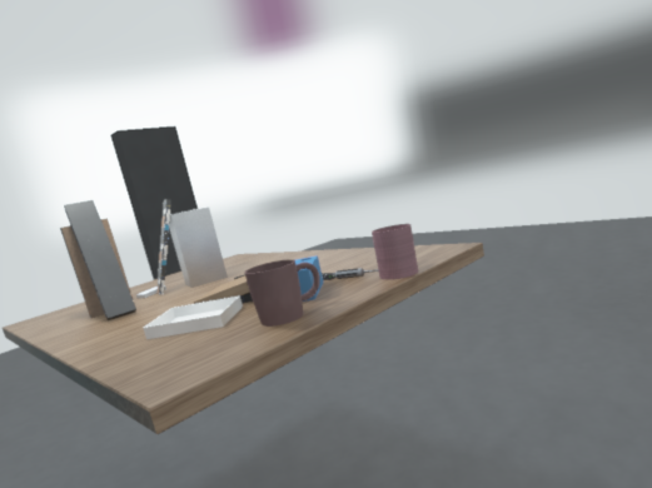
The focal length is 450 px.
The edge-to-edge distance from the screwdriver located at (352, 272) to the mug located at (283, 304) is 14 cm.
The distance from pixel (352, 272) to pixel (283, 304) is 23 cm.
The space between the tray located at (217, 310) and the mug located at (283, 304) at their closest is 6 cm.
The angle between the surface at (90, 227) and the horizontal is 67°.
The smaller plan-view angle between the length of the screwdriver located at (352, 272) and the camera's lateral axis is 23°.
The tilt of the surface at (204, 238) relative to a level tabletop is 90°.
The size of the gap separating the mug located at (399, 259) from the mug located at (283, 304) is 13 cm.
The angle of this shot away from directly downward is 82°.
